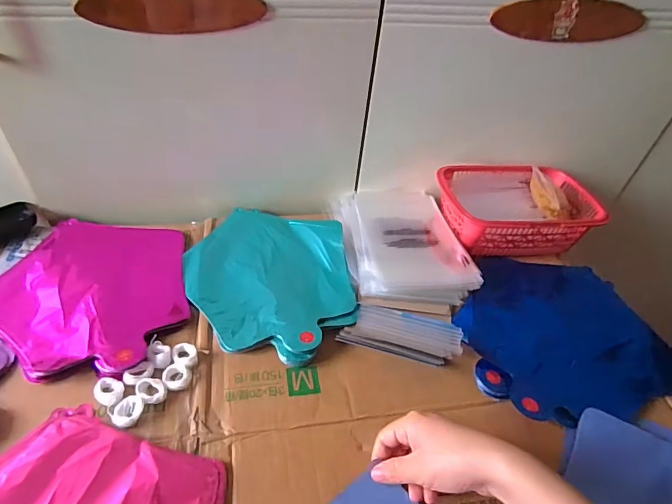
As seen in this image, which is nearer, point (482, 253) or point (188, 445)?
point (188, 445)

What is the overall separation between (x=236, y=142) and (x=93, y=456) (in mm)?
487

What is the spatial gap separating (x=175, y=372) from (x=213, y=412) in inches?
2.39

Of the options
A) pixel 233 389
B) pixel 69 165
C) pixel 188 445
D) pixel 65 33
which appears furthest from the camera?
pixel 69 165

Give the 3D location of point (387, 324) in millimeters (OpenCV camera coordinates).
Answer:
(60, 85, 508)

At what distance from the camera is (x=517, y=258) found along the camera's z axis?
635 millimetres

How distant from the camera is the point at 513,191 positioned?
700 mm

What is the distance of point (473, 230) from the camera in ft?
1.926

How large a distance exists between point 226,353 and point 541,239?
44.4 centimetres

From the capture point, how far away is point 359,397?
0.453 m

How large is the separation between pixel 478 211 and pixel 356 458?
0.470 metres

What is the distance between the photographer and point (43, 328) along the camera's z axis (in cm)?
46.9

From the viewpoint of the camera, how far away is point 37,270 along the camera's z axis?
0.535 m

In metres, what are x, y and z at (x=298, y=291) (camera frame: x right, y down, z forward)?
(-0.047, 0.049, 0.536)

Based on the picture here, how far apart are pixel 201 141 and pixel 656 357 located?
675mm

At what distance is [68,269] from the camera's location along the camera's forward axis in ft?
1.776

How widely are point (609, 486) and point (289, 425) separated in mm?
304

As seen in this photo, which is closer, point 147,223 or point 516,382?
point 516,382

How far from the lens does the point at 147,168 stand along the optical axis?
63.4 cm

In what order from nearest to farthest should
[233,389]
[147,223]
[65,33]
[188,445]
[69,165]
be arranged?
[188,445] → [233,389] → [65,33] → [69,165] → [147,223]

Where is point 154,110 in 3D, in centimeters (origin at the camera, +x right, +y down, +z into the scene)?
(-26.7, -20.8, 62.6)

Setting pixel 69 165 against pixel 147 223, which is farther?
pixel 147 223

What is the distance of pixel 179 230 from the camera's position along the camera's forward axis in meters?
0.623
